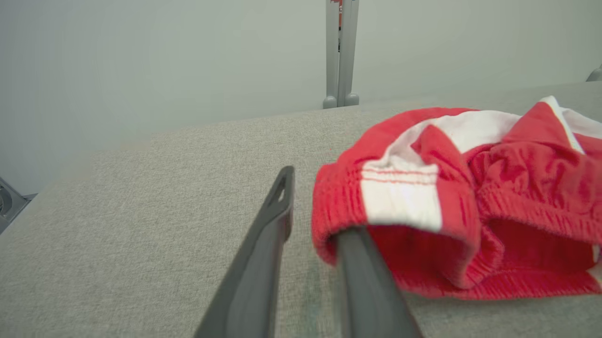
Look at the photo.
> From where the camera is, is the surface at column 138, row 251 the more distant one compared to the surface at column 424, row 53? Return a boolean.
false
> How far does the surface at column 520, row 17 lie from the point of view of this shot? Report lengths in centimetres. Just the number.
58.1
> Quick one: the surface at column 219, row 144 or the surface at column 309, row 274, which is farther out from the camera?
surface at column 219, row 144
> Which object, the surface at column 110, row 287 or the surface at column 171, row 169, has more distance to the camera?
surface at column 171, row 169
> Judging from the image, how far is the surface at column 138, row 251 from the surface at column 309, row 274? Report lengths in centimetres. Just the number.
13.1
> Give me the direct distance from the surface at column 520, row 17 to the surface at column 171, row 169. Report lengths in centimetres. Just the number.
89.5
> Distance from the surface at column 424, row 53 to the surface at column 219, row 144? Report lengths in centimetres. Just the number.
60.6
